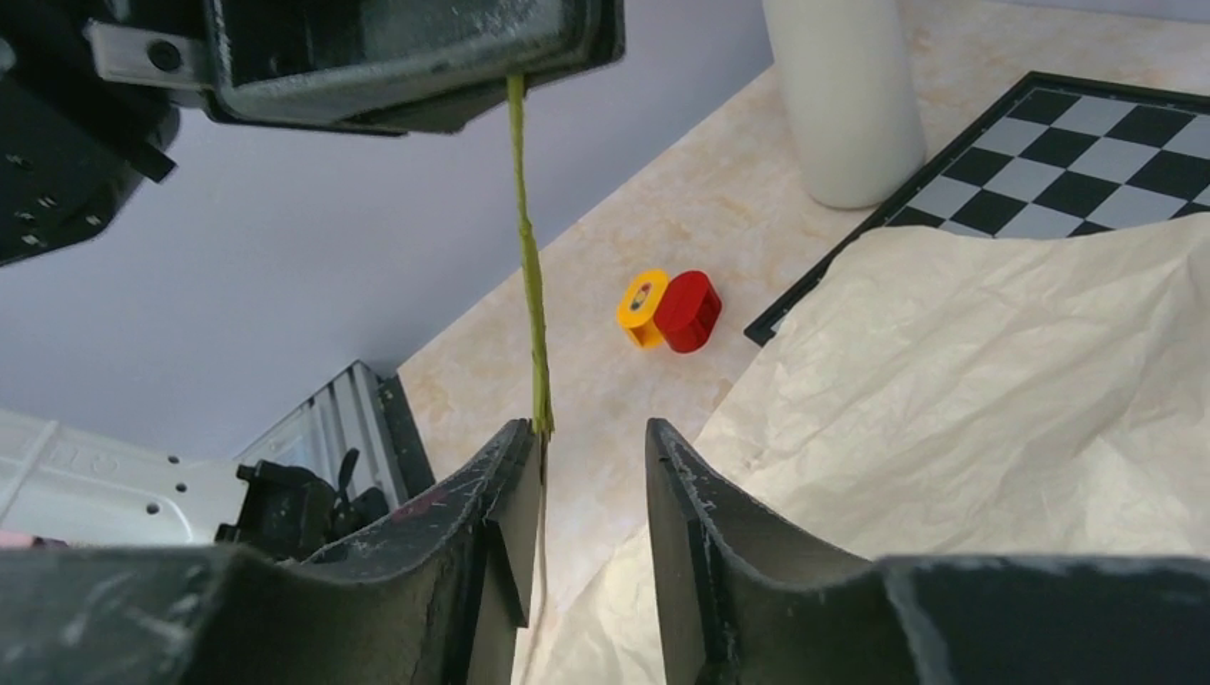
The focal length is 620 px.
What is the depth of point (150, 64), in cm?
12.1
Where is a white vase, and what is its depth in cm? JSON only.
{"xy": [838, 42], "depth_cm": 40.7}
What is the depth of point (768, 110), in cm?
65.7
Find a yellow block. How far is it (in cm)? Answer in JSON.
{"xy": [644, 293], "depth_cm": 53.0}
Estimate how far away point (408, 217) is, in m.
0.67
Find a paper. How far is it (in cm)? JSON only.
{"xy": [963, 410], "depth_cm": 33.8}
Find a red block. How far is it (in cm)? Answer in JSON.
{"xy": [691, 306], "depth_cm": 49.4}
